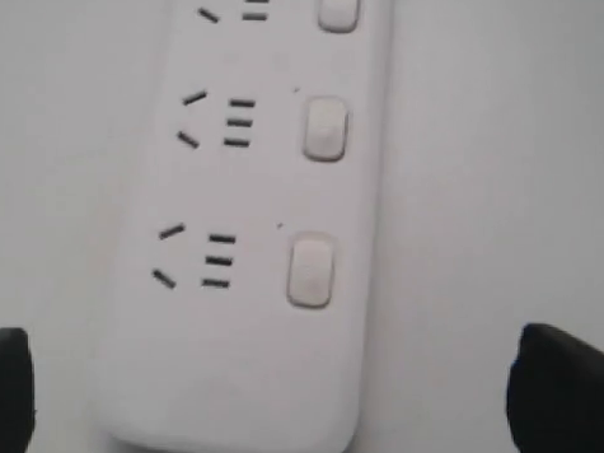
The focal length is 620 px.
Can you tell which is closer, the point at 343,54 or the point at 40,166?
the point at 343,54

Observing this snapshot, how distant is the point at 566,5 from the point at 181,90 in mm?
133

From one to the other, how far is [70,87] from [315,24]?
9.0 cm

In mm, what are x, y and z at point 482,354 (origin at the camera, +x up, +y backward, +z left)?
(-38, -189, -53)

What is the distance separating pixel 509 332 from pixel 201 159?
0.104 metres

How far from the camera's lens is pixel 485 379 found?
0.187m

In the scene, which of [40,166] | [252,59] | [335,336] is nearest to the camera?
[335,336]

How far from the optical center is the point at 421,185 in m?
0.203

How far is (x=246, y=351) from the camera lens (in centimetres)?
16.1

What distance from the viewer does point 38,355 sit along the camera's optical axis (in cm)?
19.2

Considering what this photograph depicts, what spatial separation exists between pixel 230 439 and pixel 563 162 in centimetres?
13.3

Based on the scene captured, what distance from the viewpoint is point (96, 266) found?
0.199 meters

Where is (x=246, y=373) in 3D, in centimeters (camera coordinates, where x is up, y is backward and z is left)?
(-3.8, -16.0, 1.4)

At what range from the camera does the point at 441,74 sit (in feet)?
0.700

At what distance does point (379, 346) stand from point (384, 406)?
17 mm

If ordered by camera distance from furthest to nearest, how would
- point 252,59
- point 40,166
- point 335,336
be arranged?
point 40,166, point 252,59, point 335,336

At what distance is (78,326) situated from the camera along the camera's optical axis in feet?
0.636

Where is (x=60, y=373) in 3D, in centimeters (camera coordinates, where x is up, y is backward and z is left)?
(-4.5, -19.0, 7.5)

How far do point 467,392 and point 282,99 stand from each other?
0.101 metres

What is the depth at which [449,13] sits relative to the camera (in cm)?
21.9

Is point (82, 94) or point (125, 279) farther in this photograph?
point (82, 94)

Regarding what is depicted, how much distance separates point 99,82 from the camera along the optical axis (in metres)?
0.217

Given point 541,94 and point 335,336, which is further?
point 541,94
